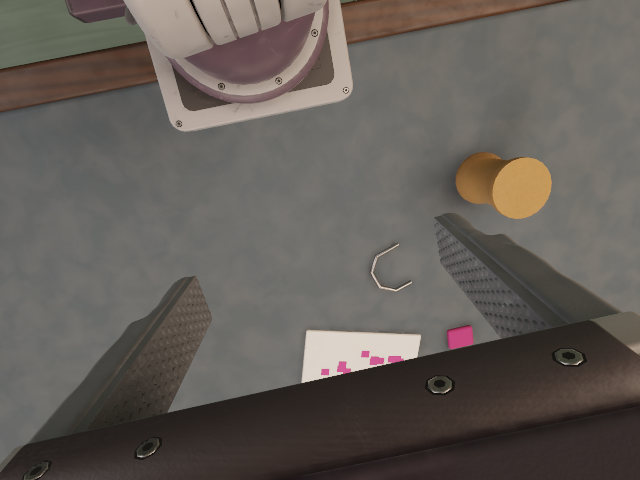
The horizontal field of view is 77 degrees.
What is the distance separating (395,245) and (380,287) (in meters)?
0.075

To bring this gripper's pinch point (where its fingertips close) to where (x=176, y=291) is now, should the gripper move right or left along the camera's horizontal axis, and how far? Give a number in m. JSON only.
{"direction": "left", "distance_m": 0.060}

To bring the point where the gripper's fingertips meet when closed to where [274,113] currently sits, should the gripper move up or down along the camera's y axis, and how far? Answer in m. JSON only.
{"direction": "up", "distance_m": 0.118}

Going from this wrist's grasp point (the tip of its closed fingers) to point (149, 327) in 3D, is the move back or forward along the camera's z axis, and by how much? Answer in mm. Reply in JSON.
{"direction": "back", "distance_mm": 44}

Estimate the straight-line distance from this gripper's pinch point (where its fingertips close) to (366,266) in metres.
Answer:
0.474

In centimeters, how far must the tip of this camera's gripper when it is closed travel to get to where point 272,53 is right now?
15.3

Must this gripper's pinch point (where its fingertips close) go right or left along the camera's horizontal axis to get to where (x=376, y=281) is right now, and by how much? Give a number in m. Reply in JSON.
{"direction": "right", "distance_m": 0.093}

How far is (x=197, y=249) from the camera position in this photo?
0.618m

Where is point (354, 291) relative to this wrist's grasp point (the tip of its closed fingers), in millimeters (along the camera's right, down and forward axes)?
(58, 72, 477)

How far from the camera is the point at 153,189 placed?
1.929ft

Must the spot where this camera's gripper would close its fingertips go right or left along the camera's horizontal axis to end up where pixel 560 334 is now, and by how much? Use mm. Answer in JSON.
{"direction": "right", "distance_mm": 42}

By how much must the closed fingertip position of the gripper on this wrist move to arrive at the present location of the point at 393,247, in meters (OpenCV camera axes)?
(0.118, -0.002, 0.454)

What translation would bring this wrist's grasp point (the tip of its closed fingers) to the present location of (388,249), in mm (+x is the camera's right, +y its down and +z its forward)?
(111, 1, 455)

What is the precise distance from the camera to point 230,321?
65.6cm

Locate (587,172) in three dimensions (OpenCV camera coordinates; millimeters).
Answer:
(431, -109, 643)

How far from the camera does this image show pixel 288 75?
29.5 cm

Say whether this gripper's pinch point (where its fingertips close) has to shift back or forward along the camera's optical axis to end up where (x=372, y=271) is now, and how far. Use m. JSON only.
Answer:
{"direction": "forward", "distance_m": 0.462}

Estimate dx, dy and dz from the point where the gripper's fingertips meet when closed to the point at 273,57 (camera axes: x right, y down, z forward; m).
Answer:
(-0.030, -0.132, 0.074)

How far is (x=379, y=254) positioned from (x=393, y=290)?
0.224 ft
